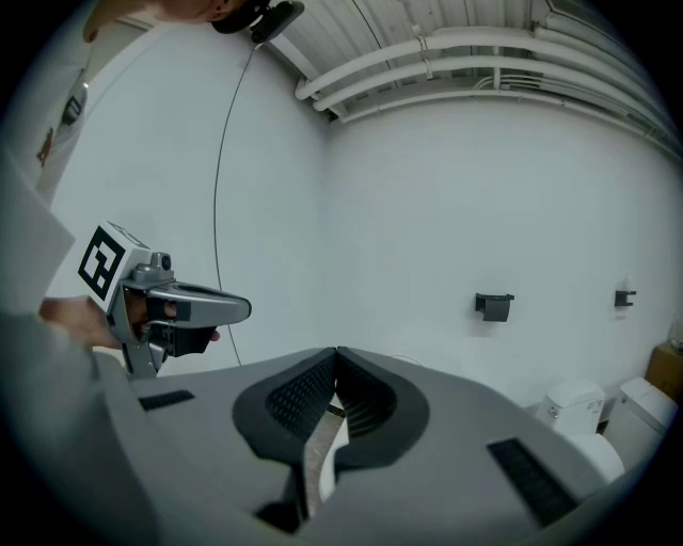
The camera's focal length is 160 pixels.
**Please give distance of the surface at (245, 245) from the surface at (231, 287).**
Approximately 21.3 centimeters

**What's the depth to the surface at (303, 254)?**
Approximately 108.1 centimeters

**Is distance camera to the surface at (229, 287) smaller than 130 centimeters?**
Yes

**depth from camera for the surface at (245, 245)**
Approximately 72.1 centimeters

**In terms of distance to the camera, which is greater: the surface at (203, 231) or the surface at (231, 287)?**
The surface at (231, 287)

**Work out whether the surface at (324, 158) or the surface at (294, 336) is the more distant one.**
The surface at (324, 158)

